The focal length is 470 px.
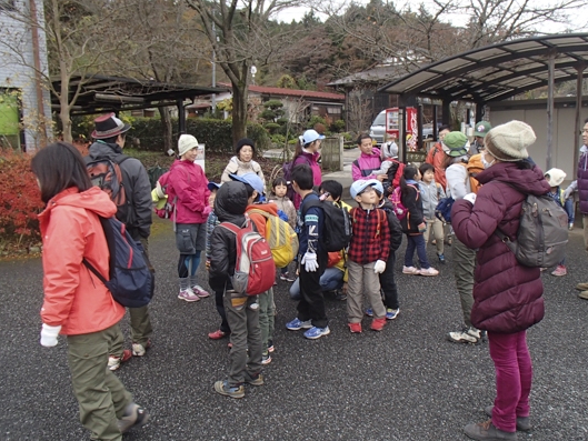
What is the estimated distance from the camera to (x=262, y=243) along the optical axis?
130 inches

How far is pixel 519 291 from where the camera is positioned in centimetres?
268

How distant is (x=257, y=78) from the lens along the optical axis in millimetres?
34718

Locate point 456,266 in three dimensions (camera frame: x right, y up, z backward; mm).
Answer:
(1412, -396, -4142)

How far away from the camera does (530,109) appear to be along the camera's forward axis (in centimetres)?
1187

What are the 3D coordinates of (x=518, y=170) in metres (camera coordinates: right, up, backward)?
(1.27, 0.28, -2.69)

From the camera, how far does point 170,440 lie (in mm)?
2854

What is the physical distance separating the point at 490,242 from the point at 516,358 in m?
0.68

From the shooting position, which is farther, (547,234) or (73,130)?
(73,130)

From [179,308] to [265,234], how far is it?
183cm

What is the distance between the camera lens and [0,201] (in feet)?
21.9

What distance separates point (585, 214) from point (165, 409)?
4753 millimetres

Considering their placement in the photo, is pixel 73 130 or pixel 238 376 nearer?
pixel 238 376

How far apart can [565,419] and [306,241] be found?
2.27 meters

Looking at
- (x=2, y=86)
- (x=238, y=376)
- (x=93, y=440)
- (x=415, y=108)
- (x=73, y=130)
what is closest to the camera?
(x=93, y=440)

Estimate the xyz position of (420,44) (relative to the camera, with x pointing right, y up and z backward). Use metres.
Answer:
(3.57, 4.96, -13.37)

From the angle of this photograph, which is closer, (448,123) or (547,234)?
(547,234)

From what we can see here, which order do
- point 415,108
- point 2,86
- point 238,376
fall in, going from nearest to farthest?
point 238,376 < point 2,86 < point 415,108

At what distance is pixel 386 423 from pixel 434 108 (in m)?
10.4

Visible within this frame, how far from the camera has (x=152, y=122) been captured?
2323cm

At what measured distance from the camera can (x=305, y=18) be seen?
30466mm

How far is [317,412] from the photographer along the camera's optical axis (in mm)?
3139

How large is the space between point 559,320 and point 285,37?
11253 mm
